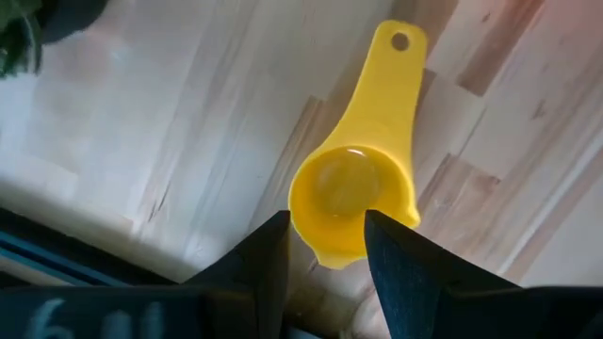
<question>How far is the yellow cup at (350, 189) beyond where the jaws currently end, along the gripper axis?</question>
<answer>Approx. 3.8in</answer>
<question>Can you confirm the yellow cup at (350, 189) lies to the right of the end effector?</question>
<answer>Yes</answer>
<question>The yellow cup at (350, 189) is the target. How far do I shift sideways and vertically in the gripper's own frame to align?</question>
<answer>Right by 0.9in, down by 1.1in</answer>
